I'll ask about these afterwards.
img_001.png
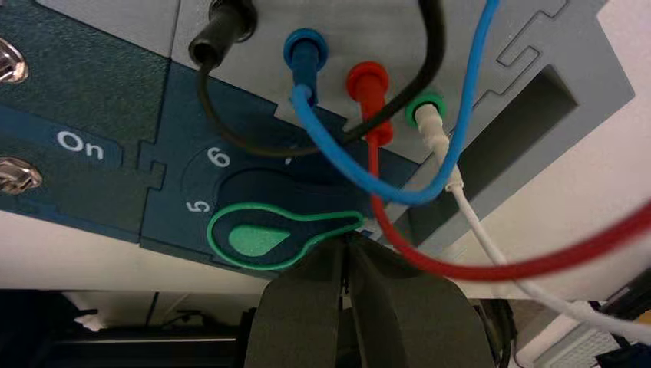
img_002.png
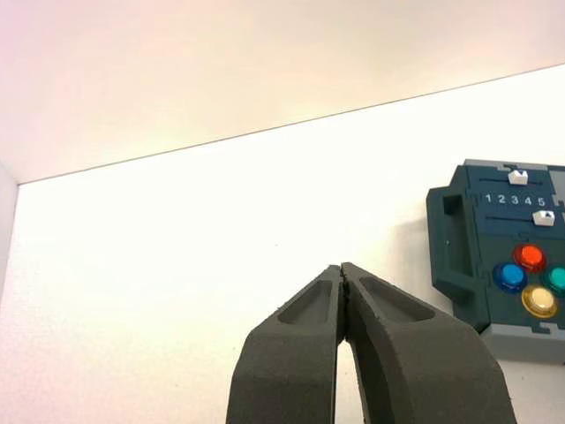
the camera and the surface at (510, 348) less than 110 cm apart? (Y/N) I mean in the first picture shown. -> Y.
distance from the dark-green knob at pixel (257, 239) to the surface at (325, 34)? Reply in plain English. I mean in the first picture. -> Roughly 7.9 cm in a straight line.
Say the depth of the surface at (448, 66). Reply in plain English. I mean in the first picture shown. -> 10.4 cm, roughly.
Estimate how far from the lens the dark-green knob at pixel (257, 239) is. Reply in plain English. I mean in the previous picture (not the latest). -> Somewhere near 13.0 cm.
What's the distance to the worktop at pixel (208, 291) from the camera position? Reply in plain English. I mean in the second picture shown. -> About 46.9 cm.
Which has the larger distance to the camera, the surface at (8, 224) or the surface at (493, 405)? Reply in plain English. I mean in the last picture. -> The surface at (8, 224) lies farther out.
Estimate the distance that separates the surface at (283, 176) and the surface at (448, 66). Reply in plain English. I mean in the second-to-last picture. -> 7.3 cm or so.
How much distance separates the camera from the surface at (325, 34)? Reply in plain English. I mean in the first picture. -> 9.8 cm, roughly.
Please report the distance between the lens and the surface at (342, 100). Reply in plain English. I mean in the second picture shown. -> Roughly 61.2 cm.
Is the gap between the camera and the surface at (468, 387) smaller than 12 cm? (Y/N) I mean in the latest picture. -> Y.
